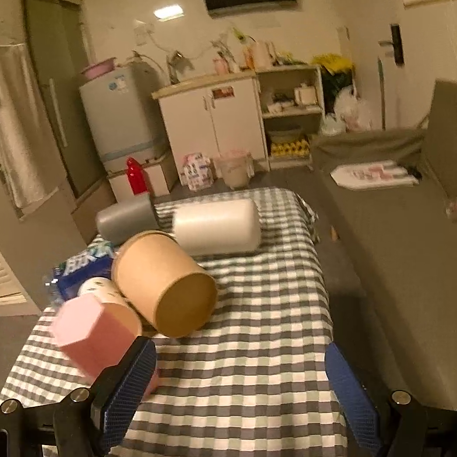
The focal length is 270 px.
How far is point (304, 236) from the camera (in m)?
0.366
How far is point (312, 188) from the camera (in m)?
1.642
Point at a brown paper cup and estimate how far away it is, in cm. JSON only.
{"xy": [174, 294], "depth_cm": 23.1}
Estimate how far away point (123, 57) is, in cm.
164.8
